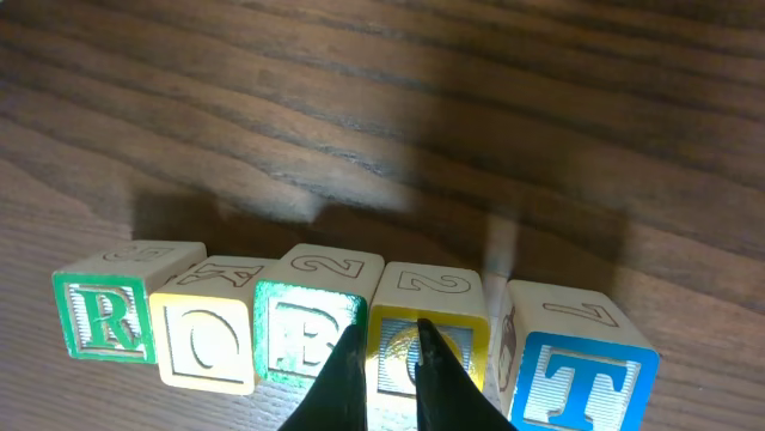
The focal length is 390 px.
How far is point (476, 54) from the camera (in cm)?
10.6
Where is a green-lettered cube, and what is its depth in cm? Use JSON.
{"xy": [104, 285], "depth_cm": 10.7}
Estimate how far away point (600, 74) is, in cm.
10.3
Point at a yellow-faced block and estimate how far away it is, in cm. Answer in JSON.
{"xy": [200, 305], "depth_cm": 10.4}
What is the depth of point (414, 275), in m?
0.112
